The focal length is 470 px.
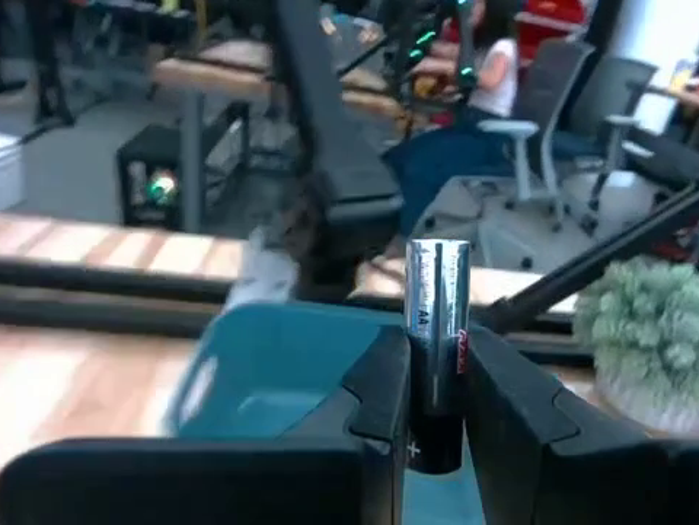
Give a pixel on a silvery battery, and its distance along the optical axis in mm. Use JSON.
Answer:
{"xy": [436, 290], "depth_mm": 95}

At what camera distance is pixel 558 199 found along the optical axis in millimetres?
3034

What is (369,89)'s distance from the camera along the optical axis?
65.00 inches

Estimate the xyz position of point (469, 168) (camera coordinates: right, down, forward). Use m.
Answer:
(0.564, -0.439, 2.164)

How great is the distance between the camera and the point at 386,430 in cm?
6.1

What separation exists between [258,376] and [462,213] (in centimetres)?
228.3

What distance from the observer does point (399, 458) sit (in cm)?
7.1

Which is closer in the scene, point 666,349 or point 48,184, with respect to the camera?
point 666,349

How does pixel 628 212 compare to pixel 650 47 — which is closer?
pixel 650 47

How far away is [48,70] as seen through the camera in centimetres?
321.3

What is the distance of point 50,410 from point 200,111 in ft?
4.811

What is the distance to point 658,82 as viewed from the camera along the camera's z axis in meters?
2.761

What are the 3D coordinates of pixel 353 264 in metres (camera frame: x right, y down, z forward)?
(0.004, 0.002, 0.403)

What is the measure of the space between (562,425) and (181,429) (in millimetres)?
226

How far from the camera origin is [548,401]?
0.066m

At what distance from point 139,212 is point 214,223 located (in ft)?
1.039

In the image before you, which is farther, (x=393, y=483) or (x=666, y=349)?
(x=666, y=349)

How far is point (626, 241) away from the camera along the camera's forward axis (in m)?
0.380
